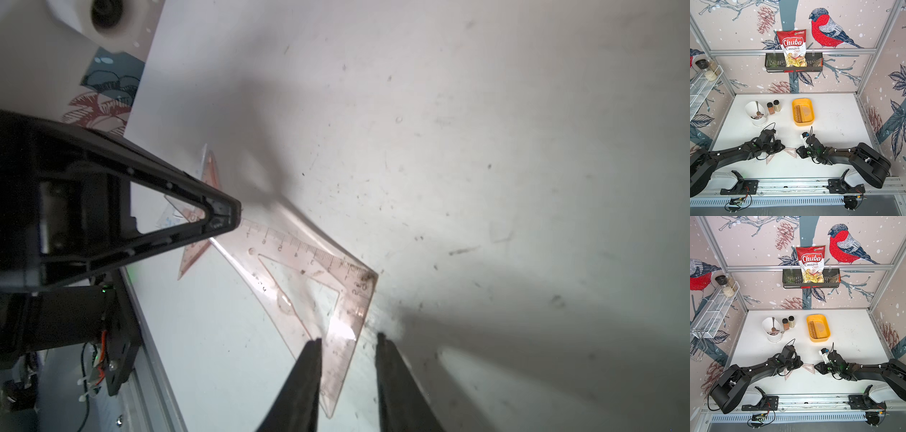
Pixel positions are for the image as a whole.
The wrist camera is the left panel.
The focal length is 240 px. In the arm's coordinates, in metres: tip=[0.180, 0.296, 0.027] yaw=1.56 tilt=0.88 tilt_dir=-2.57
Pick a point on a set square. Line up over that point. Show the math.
Set square: pixel (299, 262)
Spot straight below the gripper: (371, 341)
Gap right in the image ≈ -0.045 m
Gap up in the image ≈ 0.035 m
Image right, in the arm's axes = (cos(yaw), sin(yaw)) = (cos(1.56), sin(1.56)) = (0.011, 1.000)
Image up, in the arm's axes = (-sin(yaw), cos(yaw)) = (-1.000, 0.011)
Move = gap right · image right + gap up · image up = -0.045 · (0.011, 1.000) + 0.035 · (-1.000, 0.011) = (-0.035, -0.045) m
Target = tip + move = (0.180, 0.296) + (-0.035, -0.045) = (0.145, 0.251) m
Length of the move = √((-0.035)² + (-0.045)²) = 0.057 m
Lined up to begin with (within 0.02 m)? 0.057 ≥ 0.02, so no
